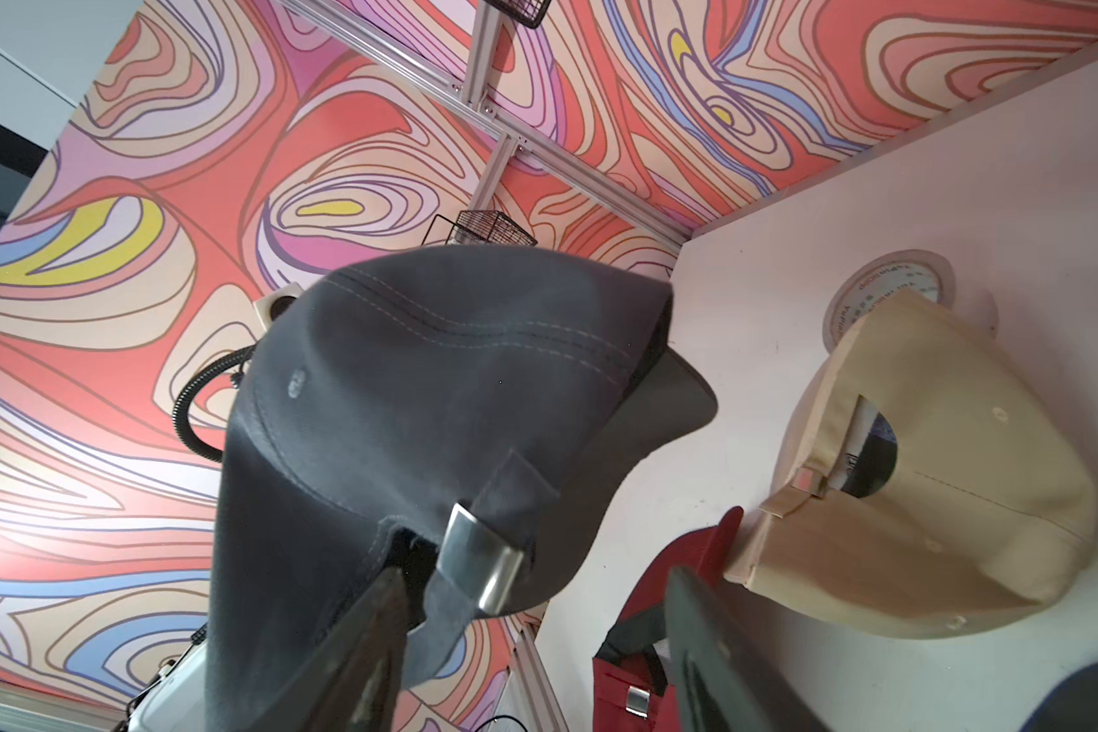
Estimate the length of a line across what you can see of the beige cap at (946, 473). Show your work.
Physical size: about 16.9 cm
Edges: (875, 633), (1001, 352)
Size in pixels = sqrt((1001 - 875)^2 + (633 - 352)^2) = 308 px
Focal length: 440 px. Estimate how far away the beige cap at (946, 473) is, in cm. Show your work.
Distance from the camera = focal length * physical size / size in pixels = 440 * 16.9 / 308 = 24.1 cm
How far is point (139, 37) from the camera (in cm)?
65.3
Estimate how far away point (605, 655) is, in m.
0.442
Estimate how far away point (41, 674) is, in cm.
58.7
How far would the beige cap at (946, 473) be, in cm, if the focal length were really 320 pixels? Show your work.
Distance from the camera = focal length * physical size / size in pixels = 320 * 16.9 / 308 = 17.6 cm
